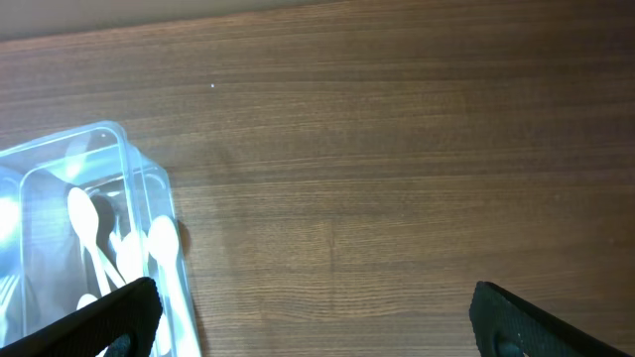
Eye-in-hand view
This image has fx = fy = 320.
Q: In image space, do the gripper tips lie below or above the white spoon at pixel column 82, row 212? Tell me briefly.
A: The gripper tips appear below the white spoon at pixel column 82, row 212 in the 2D image.
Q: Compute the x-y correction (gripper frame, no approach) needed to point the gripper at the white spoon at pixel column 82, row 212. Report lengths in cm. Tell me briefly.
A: The gripper should go 25.2cm left and 10.7cm down.
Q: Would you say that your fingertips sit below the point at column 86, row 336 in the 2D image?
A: No.
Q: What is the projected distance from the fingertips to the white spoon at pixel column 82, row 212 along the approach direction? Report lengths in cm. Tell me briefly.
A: Looks like 22.4cm.
